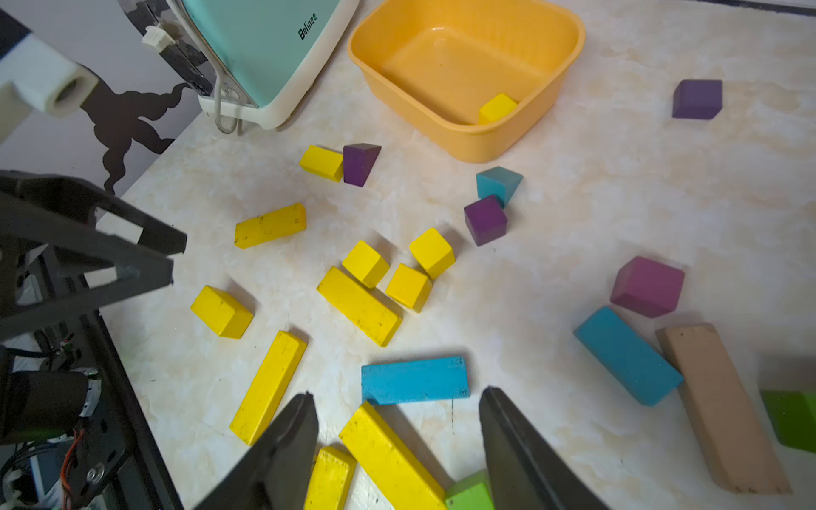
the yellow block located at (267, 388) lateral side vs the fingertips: left
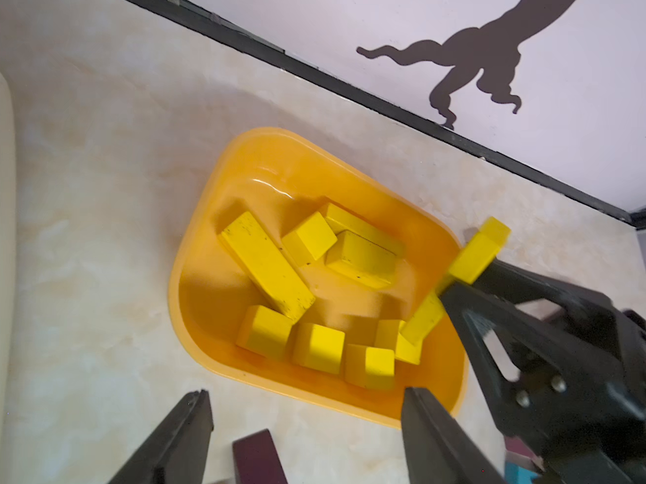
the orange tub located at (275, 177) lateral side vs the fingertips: left
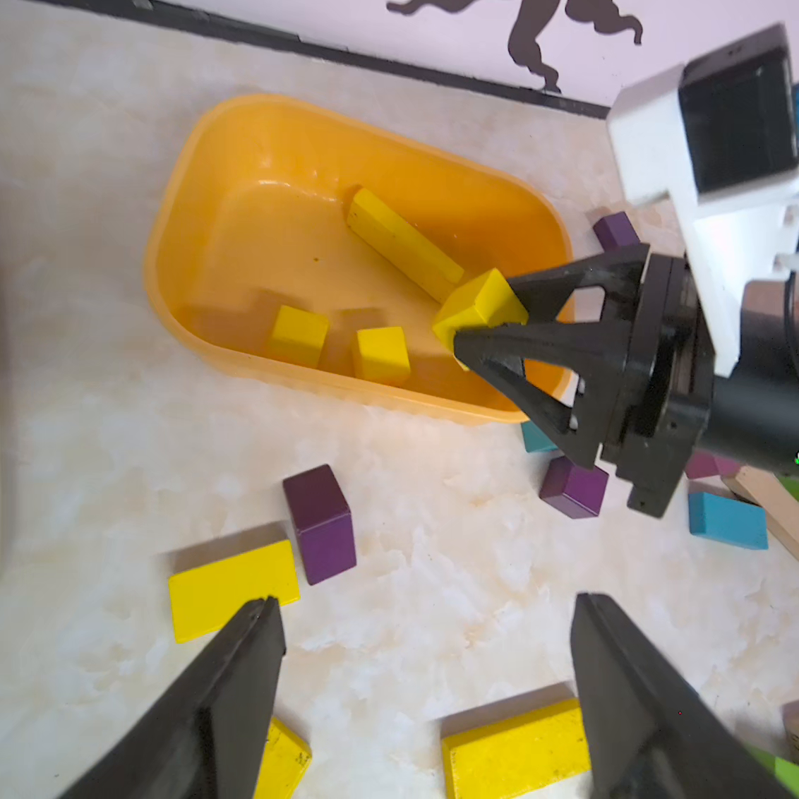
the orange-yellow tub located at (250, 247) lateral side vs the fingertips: left
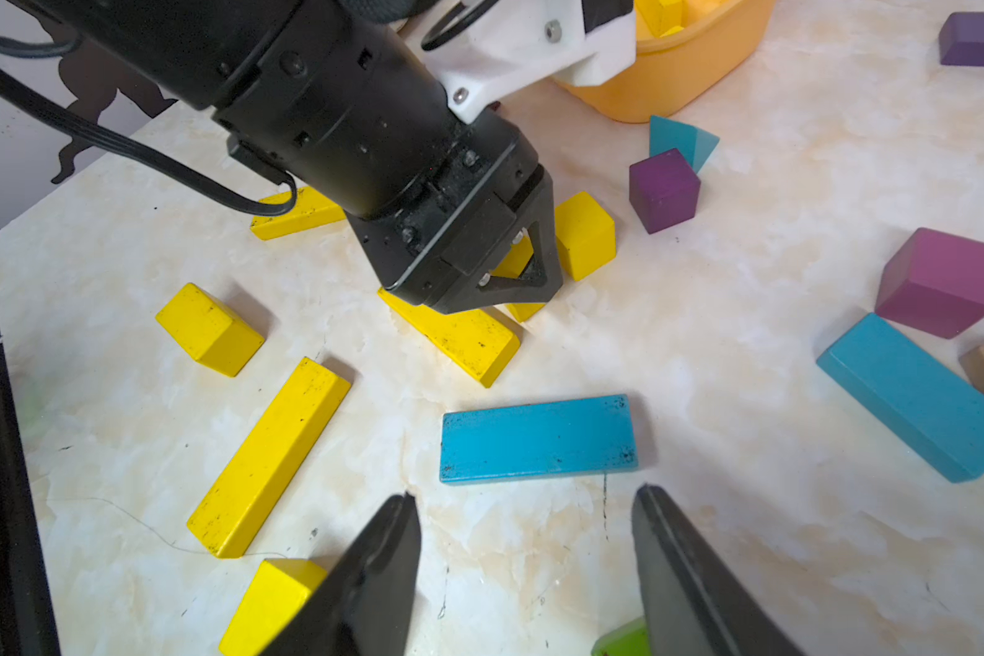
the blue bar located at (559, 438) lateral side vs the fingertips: right
